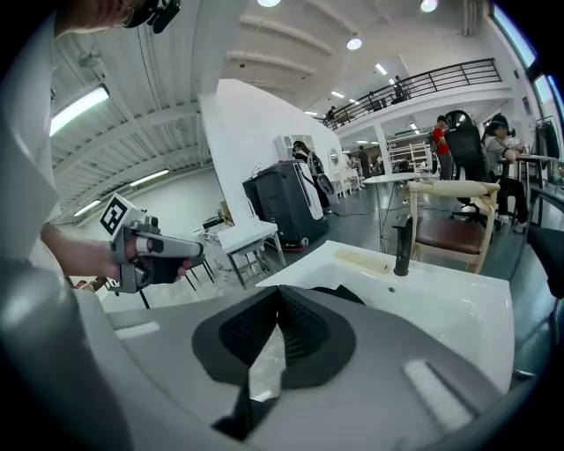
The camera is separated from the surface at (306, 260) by 56 centimeters.
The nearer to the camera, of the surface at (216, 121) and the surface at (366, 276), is the surface at (366, 276).
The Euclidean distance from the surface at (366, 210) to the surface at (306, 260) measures 228 centimeters.
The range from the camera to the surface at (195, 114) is 160 centimeters.
